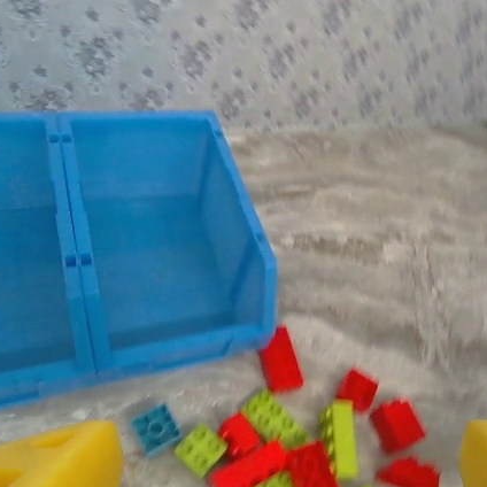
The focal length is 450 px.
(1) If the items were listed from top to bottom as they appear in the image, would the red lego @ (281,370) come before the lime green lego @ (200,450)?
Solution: yes
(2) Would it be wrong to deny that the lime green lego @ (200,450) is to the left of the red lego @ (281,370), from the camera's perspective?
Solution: yes
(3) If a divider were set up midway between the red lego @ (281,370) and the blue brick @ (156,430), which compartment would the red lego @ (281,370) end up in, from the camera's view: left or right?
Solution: right
